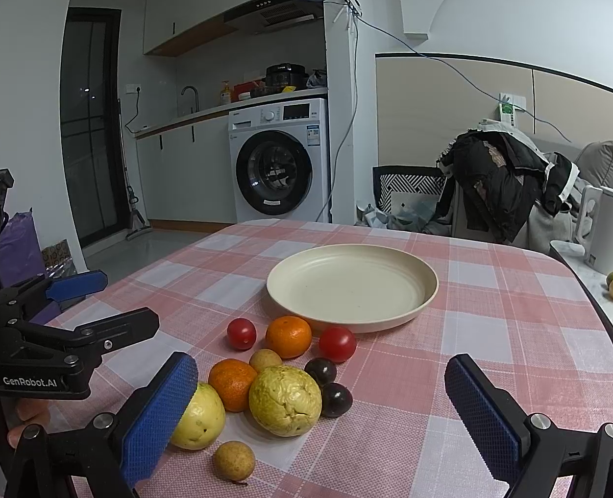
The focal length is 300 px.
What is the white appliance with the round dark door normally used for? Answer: Washing clothes
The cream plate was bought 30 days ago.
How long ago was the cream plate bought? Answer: 30 days ago
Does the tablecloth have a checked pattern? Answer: Yes, the tablecloth is checked.
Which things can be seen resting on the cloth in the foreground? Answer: A round cream plate, two oranges, two red tomato-like fruits, two dark round fruits, two small brown fruits and two larger yellowish-green fruits.
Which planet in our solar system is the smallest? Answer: Mercury
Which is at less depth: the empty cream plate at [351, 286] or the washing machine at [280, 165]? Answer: the empty cream plate
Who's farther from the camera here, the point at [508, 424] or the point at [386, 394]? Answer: the point at [386, 394]
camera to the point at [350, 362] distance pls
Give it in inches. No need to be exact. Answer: approximately 9 inches
